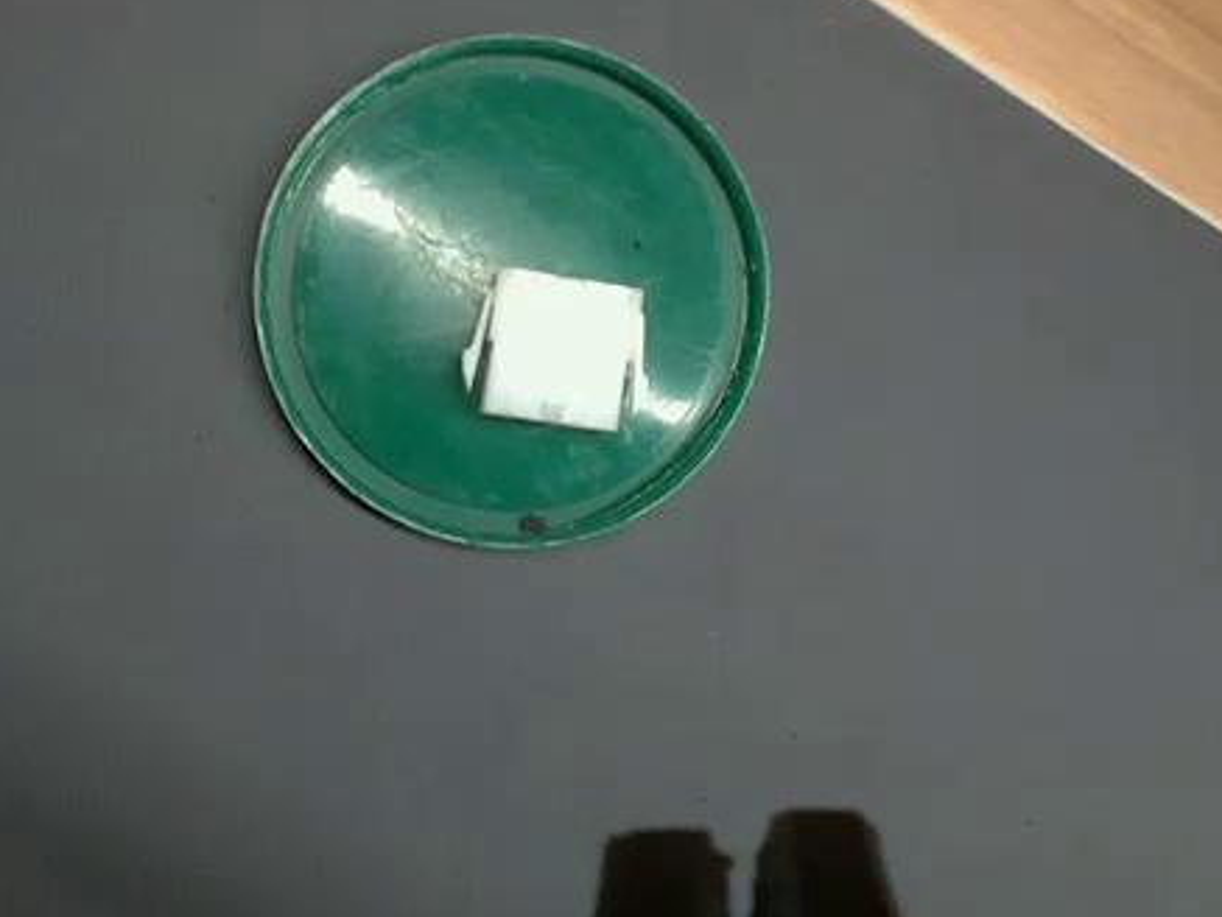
The true width of the terminal is 0.029m.
The distance between the camera and the terminal comes out to 0.283m.
